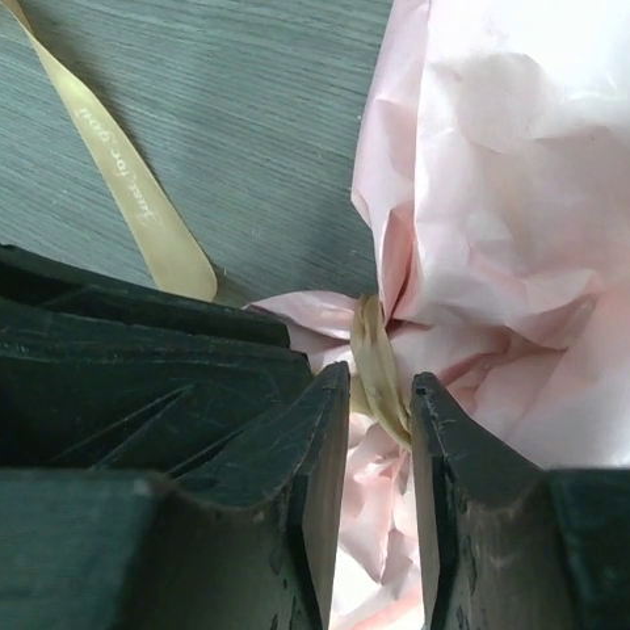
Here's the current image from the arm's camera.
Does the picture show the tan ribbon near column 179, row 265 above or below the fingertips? above
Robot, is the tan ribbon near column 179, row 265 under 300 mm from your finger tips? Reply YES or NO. YES
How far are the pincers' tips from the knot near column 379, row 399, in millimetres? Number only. 12
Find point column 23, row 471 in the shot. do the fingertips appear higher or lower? higher
